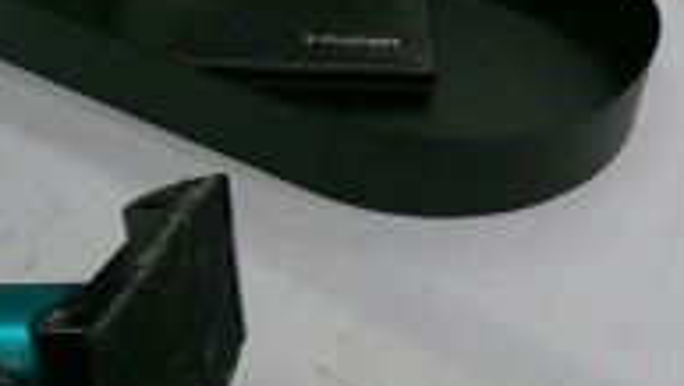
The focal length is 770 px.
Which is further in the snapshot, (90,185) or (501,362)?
(90,185)

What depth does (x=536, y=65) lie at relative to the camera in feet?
0.934

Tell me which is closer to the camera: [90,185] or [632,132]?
[90,185]

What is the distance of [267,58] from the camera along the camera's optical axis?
262 millimetres

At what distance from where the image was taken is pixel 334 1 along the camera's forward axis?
0.929 feet

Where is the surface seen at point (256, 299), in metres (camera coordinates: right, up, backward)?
(-0.022, -0.028, -0.205)

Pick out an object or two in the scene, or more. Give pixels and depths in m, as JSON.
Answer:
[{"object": "black wallet", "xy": [281, 1], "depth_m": 0.283}, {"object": "tray", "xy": [519, 150], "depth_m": 0.211}]

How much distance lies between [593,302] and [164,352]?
0.145 meters

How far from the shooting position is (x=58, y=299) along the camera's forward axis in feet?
0.279

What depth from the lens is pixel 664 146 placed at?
251mm

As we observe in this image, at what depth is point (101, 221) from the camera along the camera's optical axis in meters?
0.226

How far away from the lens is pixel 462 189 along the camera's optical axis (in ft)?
0.715

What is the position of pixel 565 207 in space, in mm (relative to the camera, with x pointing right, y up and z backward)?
(68, -4, -230)

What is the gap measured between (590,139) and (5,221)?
0.167 metres

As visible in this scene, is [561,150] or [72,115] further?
[72,115]

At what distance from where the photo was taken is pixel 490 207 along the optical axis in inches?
8.80

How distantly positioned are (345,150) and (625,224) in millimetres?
87
